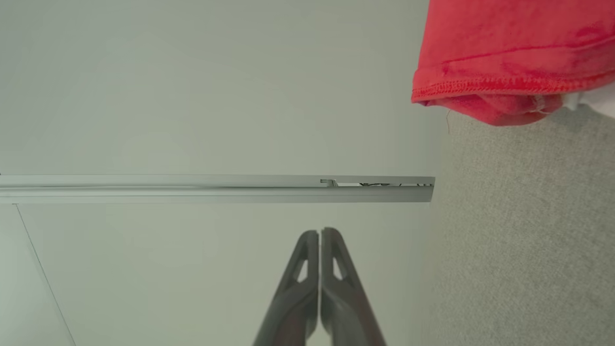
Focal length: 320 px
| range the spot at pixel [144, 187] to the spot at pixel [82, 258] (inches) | 11 |
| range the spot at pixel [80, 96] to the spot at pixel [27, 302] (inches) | 23 |
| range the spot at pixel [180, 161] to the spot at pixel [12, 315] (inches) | 26 |
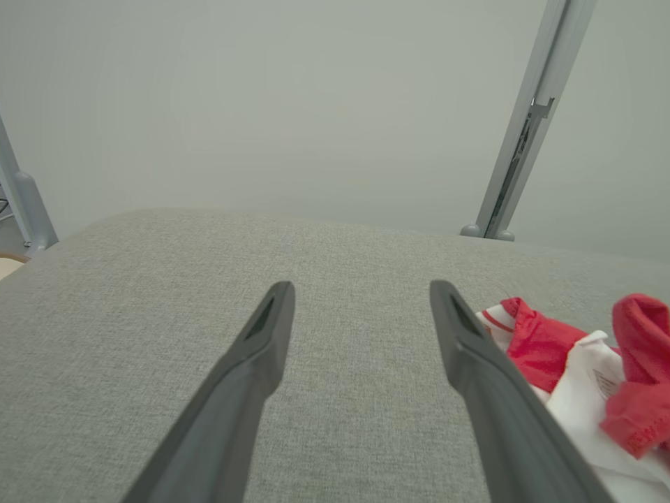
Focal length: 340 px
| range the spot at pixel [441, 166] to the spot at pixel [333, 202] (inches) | 9 |
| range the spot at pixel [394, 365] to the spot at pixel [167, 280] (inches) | 8 |
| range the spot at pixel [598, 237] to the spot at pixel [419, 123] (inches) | 18 |
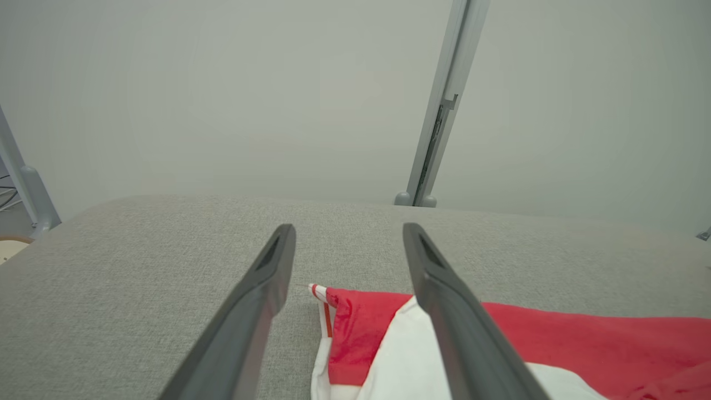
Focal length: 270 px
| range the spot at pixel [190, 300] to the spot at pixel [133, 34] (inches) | 24 |
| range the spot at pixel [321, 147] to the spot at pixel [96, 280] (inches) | 21 |
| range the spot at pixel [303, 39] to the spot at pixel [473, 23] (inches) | 14 |
